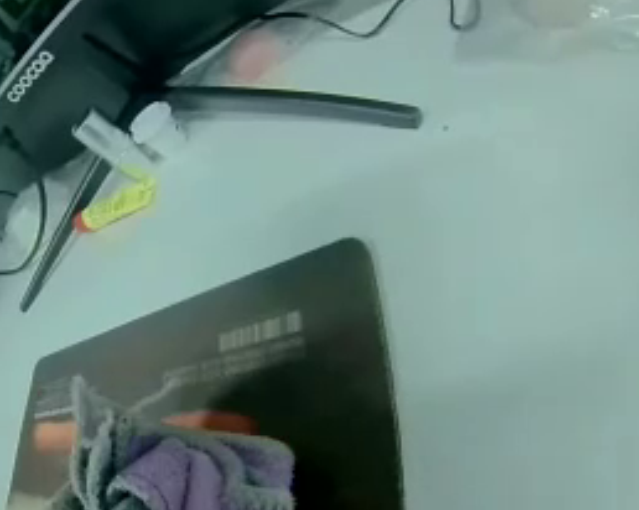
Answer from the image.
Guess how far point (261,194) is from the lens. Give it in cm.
Its depth is about 19.2 cm.
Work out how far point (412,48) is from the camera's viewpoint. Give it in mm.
Roughly 201 mm.
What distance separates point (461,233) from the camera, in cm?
About 13.6 cm from the camera.
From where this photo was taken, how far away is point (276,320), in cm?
Looks like 14.5 cm.
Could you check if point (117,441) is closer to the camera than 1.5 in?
no
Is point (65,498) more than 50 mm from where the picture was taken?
yes
